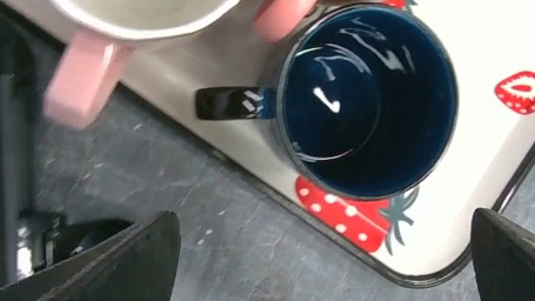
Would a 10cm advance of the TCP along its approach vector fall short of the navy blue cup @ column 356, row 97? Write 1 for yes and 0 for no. 1
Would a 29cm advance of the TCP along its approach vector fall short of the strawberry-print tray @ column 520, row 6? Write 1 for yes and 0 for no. 0
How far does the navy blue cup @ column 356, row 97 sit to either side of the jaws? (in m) 0.020m right
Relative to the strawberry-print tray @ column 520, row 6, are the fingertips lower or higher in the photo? lower
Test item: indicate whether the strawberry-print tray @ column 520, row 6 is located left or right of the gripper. right
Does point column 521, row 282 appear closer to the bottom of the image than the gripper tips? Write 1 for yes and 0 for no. 1
